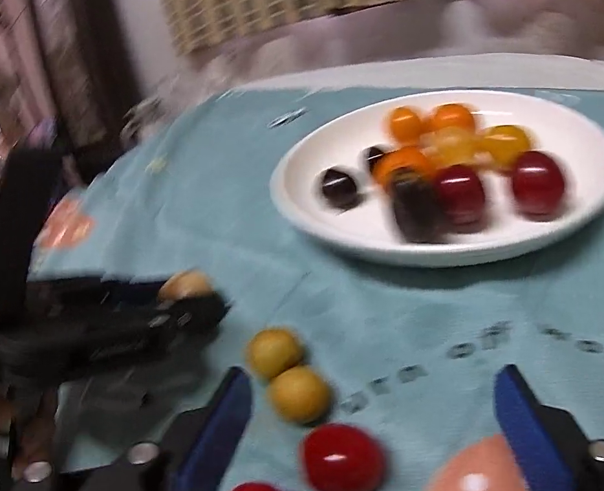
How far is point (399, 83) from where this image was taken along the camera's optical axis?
0.531m

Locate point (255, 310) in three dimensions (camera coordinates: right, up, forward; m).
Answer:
(-0.029, -0.039, 0.238)

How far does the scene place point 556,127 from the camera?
0.271 metres

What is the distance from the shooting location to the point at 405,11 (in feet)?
3.137

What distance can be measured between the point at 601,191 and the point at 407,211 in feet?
0.390

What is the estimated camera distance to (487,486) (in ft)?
0.375

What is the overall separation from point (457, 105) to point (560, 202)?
0.138 metres

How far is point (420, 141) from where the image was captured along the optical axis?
325 millimetres

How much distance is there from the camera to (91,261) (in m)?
0.365

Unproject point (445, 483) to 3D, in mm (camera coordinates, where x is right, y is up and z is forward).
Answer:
(50, -89, 122)

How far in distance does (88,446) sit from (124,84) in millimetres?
1639

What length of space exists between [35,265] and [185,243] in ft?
0.687

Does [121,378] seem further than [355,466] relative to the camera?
Yes

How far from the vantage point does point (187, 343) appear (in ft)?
0.766

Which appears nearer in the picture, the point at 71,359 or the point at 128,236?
the point at 71,359

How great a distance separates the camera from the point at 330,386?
0.581ft

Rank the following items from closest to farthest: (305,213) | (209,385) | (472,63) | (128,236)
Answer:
1. (209,385)
2. (305,213)
3. (128,236)
4. (472,63)

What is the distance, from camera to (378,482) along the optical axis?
0.127 m

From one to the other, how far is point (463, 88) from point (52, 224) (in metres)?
0.558

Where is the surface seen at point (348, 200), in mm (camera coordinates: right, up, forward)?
(32, 32, 280)

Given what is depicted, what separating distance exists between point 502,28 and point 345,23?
0.459m

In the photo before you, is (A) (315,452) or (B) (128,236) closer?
(A) (315,452)

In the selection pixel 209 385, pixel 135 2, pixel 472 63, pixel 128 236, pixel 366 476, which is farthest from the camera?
pixel 135 2
